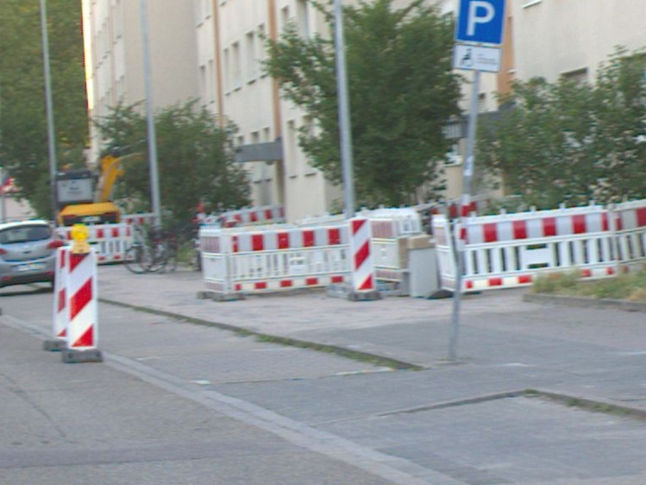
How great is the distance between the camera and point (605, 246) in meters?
39.7

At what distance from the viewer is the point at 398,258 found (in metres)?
42.5

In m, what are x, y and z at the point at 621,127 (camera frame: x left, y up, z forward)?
(-4.39, 1.69, 43.47)

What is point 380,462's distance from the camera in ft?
57.6

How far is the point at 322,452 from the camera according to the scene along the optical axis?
60.3ft

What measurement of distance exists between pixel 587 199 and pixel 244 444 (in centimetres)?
2430

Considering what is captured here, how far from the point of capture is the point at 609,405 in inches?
800

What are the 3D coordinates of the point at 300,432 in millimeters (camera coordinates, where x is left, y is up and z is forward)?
(153, -1277, 20009)

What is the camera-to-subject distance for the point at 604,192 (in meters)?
43.0

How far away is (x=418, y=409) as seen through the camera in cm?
2123

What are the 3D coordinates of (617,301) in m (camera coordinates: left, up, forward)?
(-3.45, -0.68, 34.57)

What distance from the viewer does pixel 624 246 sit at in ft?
130

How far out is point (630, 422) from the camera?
19.0m

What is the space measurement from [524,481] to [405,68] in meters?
35.2

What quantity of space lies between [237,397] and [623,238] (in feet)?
53.0

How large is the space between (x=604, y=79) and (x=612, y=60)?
6.13 metres
